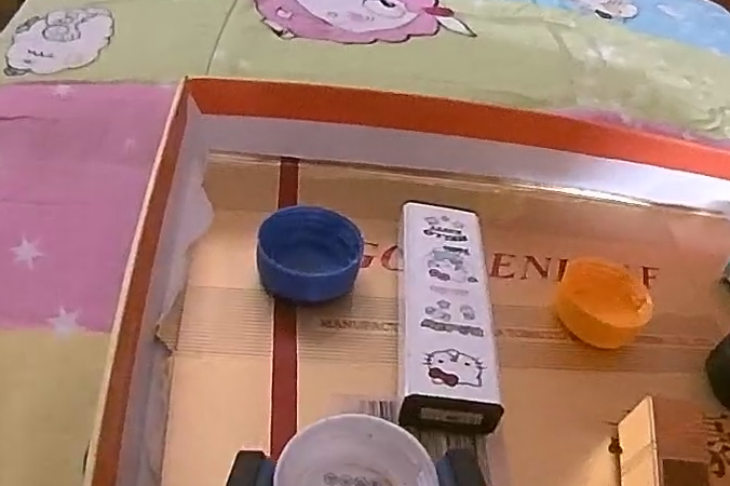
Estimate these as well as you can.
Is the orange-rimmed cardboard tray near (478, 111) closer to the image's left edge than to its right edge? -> No.
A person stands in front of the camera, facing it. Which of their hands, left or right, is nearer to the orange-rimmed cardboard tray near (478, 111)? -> Left.
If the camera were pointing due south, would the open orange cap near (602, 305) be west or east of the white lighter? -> West.
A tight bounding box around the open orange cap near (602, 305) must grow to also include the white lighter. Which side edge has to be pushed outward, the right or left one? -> Left.
